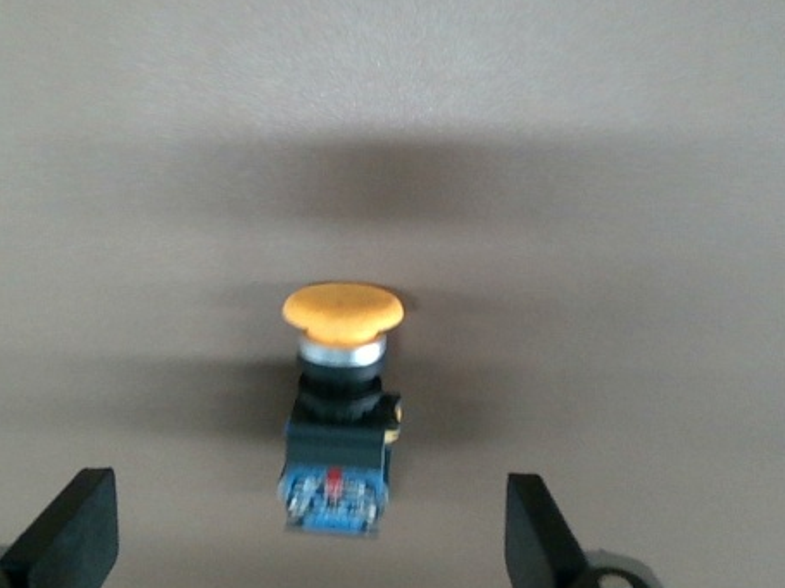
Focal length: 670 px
How far does the camera sit from the button at (340, 349)?
Options: 16 in | 31 in | 8 in
8 in
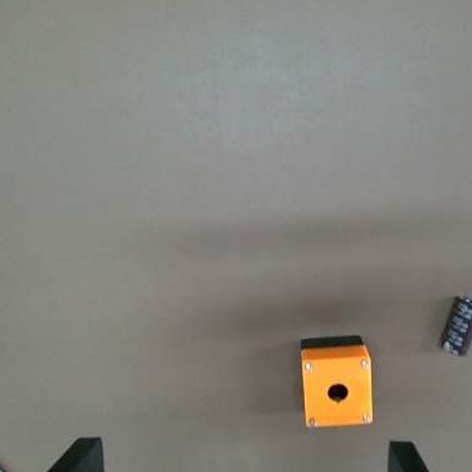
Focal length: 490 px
How far does the camera sit from the orange cube at (335, 384)?
Options: 20 in | 43 in
20 in
